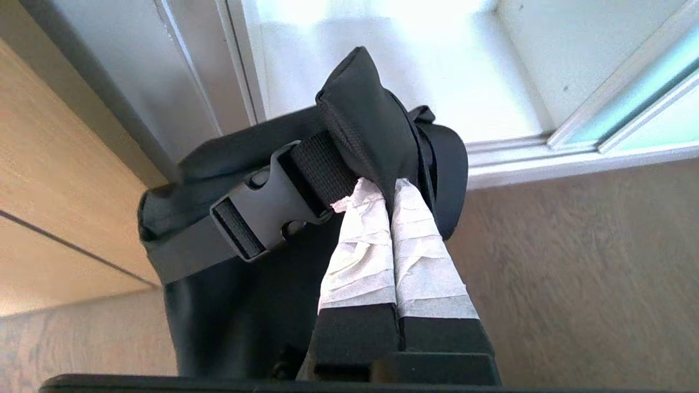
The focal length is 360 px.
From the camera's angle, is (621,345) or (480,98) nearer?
(621,345)

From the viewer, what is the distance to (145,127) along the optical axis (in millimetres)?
440

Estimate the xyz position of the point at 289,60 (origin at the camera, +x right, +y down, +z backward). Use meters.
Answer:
(-0.168, -0.402, -1.016)

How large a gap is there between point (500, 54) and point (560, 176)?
432 mm

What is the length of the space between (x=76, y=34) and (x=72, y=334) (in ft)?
2.06

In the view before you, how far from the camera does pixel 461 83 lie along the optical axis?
103.8 centimetres

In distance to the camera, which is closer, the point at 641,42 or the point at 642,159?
the point at 641,42

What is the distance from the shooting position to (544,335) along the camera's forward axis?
0.81m

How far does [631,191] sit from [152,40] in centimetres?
120.8

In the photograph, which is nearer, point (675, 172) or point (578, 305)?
point (578, 305)

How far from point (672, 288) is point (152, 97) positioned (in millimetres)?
1191

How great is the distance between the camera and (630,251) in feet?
3.04

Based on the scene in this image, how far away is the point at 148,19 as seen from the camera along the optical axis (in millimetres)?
325

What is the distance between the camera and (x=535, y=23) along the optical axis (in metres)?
0.98

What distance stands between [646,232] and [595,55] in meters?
0.51

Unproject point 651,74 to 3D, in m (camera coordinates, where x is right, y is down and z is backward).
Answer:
(0.579, -0.243, -0.678)

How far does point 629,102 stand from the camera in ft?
2.48

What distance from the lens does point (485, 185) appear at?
91.8 cm

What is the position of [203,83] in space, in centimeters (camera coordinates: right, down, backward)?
(-16.6, -13.6, -41.0)

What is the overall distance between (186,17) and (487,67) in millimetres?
965

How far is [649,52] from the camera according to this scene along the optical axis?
66.6cm
